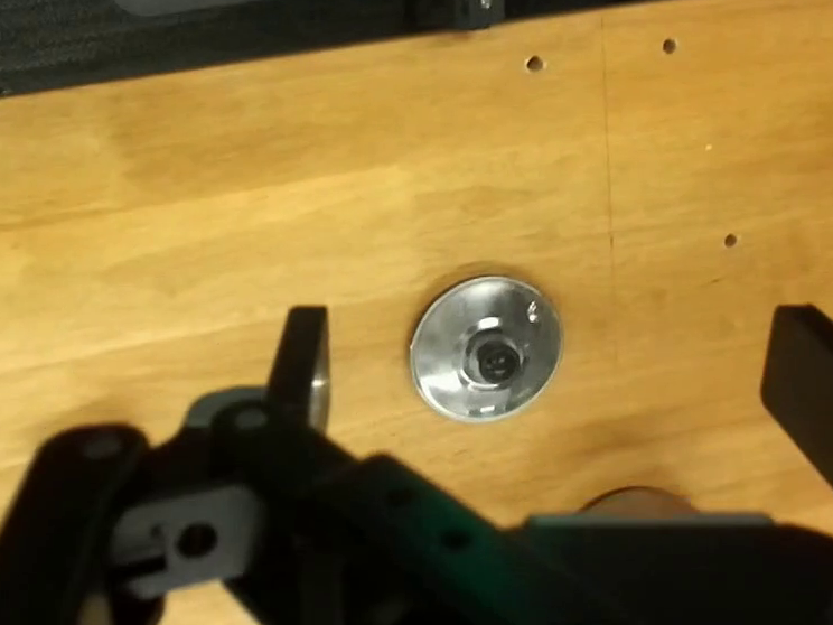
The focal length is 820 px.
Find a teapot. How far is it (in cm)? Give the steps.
Position in the image: (639, 502)
Endpoints: (586, 502), (691, 502)
Apparent span = 691 - 586 = 105 px
True span ≈ 7.1 cm
Depth = focal length · true span / apparent span = 820 · 7.1 / 105 = 55.4 cm
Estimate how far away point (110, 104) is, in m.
0.430
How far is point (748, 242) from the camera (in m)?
0.515
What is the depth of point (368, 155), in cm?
46.0
